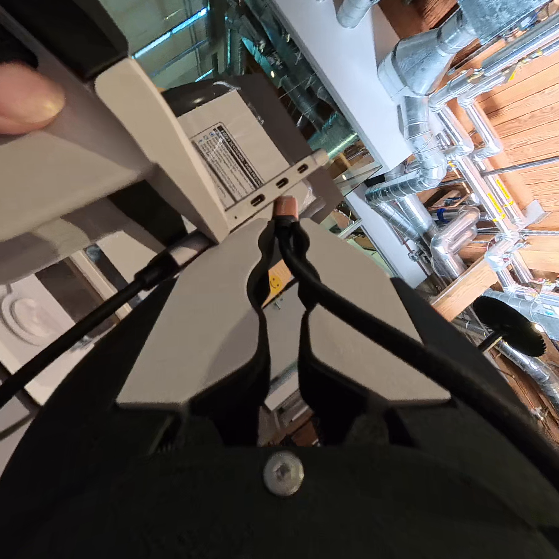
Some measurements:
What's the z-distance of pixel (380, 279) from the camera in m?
Approx. 0.09 m.

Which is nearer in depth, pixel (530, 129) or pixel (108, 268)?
Pixel (108, 268).

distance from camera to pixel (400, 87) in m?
Approx. 2.49 m.

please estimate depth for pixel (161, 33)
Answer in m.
Approx. 4.54 m.

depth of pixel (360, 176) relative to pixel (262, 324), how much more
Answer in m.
Approx. 3.14 m.

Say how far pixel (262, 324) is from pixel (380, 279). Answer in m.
Approx. 0.04 m.

